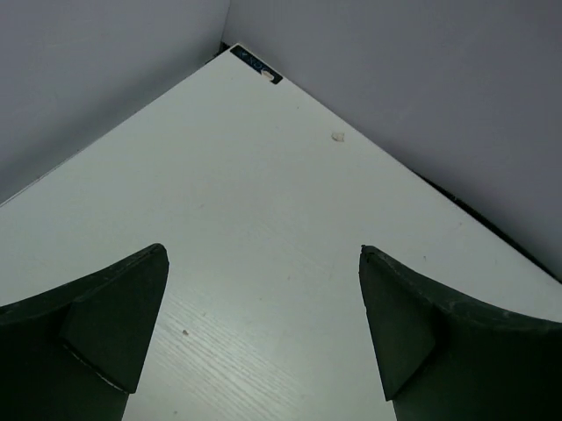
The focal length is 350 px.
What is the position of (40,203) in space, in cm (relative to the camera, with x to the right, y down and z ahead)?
(-27.4, -1.2, 40.0)

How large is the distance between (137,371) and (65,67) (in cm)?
39.9

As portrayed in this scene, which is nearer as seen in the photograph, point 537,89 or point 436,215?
point 537,89

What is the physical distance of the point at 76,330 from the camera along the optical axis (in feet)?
0.268

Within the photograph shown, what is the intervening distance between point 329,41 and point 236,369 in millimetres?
541

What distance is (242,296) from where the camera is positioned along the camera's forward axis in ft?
1.426

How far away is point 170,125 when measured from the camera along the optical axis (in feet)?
1.710

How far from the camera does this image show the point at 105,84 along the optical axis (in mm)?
468

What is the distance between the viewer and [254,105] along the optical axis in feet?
1.990

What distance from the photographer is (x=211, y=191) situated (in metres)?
0.492

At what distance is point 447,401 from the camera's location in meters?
0.075

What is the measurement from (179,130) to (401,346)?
49.0 cm

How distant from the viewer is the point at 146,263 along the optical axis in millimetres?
124

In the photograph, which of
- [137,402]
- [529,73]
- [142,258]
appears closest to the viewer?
[142,258]

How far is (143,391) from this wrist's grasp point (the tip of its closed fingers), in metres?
0.289

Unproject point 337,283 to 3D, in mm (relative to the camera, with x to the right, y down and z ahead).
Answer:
(91, 100, 494)

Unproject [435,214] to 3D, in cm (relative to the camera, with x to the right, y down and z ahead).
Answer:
(30.1, 0.1, 64.3)

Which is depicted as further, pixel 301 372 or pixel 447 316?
pixel 301 372

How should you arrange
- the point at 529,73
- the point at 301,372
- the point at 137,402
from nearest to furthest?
the point at 137,402 < the point at 301,372 < the point at 529,73

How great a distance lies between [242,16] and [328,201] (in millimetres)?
382

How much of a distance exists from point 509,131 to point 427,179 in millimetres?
173

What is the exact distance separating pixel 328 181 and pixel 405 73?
0.228 meters

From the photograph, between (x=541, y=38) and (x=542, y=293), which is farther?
(x=542, y=293)

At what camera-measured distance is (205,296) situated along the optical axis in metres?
0.418

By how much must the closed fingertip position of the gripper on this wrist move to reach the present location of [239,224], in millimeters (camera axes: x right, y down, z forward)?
(-44, -1, 333)

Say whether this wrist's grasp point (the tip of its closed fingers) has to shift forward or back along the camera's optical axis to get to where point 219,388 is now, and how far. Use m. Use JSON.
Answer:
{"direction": "forward", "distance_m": 0.226}

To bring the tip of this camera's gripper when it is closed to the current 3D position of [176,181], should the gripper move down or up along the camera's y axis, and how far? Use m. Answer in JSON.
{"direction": "up", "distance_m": 0.062}
